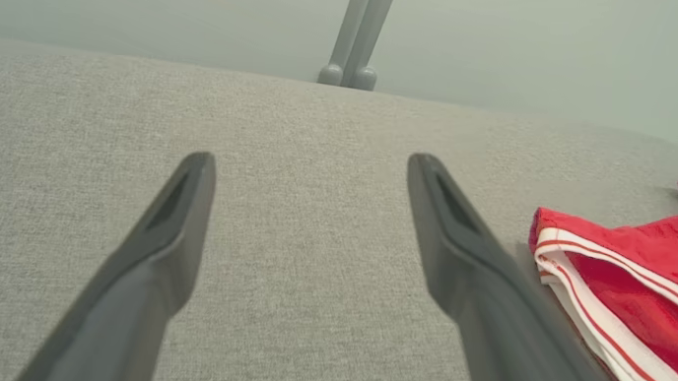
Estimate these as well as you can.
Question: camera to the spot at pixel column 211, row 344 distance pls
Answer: 219 millimeters

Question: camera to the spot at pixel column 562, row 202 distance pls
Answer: 404 millimeters

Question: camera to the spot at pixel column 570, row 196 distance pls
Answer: 417 millimeters

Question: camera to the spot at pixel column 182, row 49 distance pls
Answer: 672 millimeters

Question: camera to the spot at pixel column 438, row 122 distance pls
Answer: 446 millimeters

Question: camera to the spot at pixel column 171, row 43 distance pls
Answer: 664 millimeters

